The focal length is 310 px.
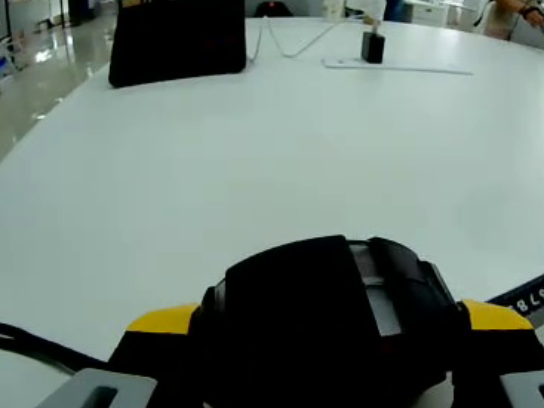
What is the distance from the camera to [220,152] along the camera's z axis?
294 mm

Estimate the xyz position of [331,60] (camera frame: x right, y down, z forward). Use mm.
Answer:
(102, -262, 520)

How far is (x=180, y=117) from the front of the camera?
0.354 m

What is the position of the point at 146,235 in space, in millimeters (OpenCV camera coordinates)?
(-93, 25, 216)

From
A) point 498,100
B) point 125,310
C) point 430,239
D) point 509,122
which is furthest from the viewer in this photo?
point 498,100

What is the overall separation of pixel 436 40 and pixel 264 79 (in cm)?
65.6

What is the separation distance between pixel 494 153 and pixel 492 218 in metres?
0.118

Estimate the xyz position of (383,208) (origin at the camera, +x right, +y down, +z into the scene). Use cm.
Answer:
(8.3, 0.4, 22.6)

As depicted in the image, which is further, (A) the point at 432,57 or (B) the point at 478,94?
(A) the point at 432,57

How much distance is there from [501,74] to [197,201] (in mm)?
693

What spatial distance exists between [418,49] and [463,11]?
4793 millimetres

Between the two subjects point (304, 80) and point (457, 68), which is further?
point (457, 68)

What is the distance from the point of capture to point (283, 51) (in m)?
0.576

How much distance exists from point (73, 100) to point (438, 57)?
75.7 centimetres

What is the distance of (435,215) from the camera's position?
0.215 metres

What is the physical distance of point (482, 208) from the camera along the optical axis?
214 millimetres

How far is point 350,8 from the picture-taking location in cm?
84.1

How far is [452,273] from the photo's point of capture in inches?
6.88

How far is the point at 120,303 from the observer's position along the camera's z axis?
6.81 inches

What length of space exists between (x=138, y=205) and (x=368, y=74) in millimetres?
408

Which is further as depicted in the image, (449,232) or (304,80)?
(304,80)

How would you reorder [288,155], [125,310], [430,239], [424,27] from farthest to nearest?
[424,27], [288,155], [430,239], [125,310]

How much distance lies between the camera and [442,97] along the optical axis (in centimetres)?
39.6
